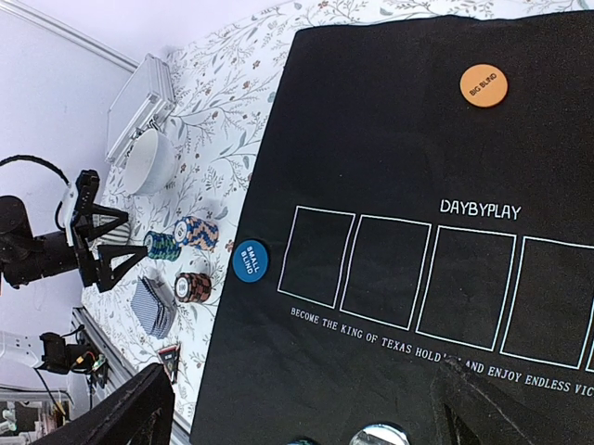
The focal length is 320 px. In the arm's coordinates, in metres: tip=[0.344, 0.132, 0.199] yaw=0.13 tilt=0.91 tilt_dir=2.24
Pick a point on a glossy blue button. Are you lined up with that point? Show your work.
Glossy blue button: pixel (251, 257)
Where the gripper would land if lowered vertically: (425, 334)
Error right in the picture ≈ -0.187 m
Error up in the picture ≈ 0.091 m
Picture right, in the arm's axes = (cos(yaw), sin(yaw)) = (cos(0.13), sin(0.13)) = (0.992, 0.130)
Picture up, in the arm's axes = (-sin(yaw), cos(yaw)) = (-0.130, 0.992)
Move = error right * picture right + error up * picture up = -0.187 * (0.992, 0.130) + 0.091 * (-0.130, 0.992) = (-0.197, 0.066) m
New position = tip + move = (0.344, 0.132) + (-0.197, 0.066) = (0.147, 0.198) m
Length of the move = sqrt((-0.197)^2 + 0.066^2) = 0.208 m
Lined up (within 0.02 m)? 0.208 >= 0.02, so no
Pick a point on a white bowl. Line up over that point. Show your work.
White bowl: pixel (151, 166)
Where the gripper would land if lowered vertically: (425, 334)
Error right in the picture ≈ -0.355 m
Error up in the picture ≈ 0.243 m
Picture right, in the arm's axes = (cos(yaw), sin(yaw)) = (cos(0.13), sin(0.13)) = (0.992, 0.130)
Picture up, in the arm's axes = (-sin(yaw), cos(yaw)) = (-0.130, 0.992)
Move = error right * picture right + error up * picture up = -0.355 * (0.992, 0.130) + 0.243 * (-0.130, 0.992) = (-0.384, 0.195) m
New position = tip + move = (0.344, 0.132) + (-0.384, 0.195) = (-0.040, 0.327) m
Length of the move = sqrt((-0.384)^2 + 0.195^2) = 0.431 m
Lined up to begin with (within 0.02 m)? 0.431 >= 0.02, so no
